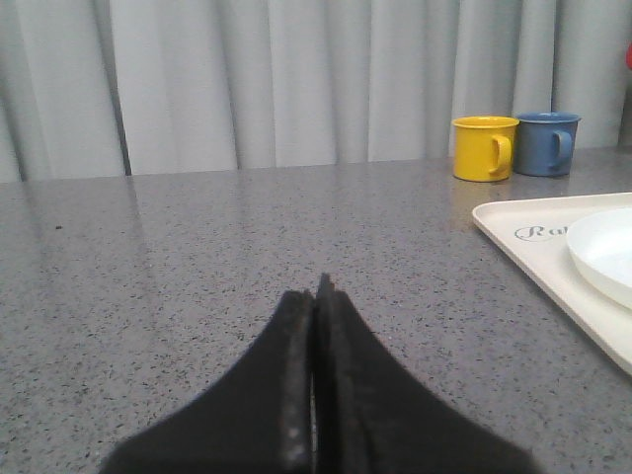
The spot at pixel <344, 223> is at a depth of 47.0 cm.
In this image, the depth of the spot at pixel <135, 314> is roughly 32.7 cm.
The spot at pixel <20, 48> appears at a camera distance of 63.5 cm.
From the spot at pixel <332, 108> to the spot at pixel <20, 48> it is 41.6 cm.
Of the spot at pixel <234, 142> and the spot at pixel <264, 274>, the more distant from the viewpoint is the spot at pixel <234, 142>.
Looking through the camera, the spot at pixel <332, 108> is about 68.2 cm away.
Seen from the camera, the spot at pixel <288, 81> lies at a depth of 66.0 cm.
